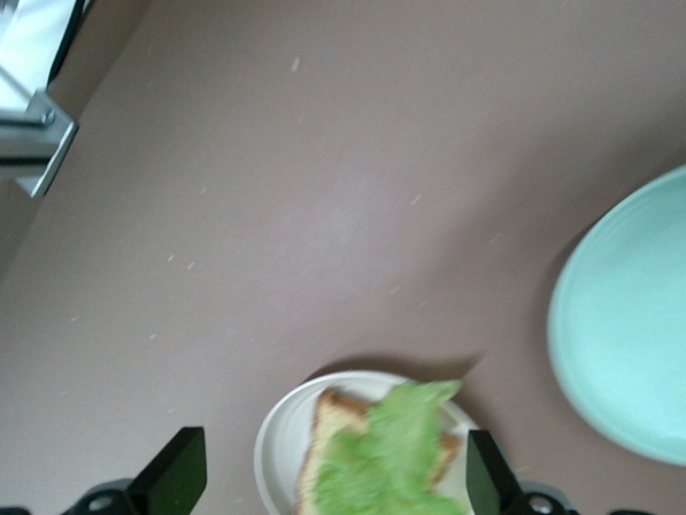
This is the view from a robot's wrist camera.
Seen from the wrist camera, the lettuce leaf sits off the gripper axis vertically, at 11.7cm down.
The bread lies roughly 18.7cm from the fingertips.
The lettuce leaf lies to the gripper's right.
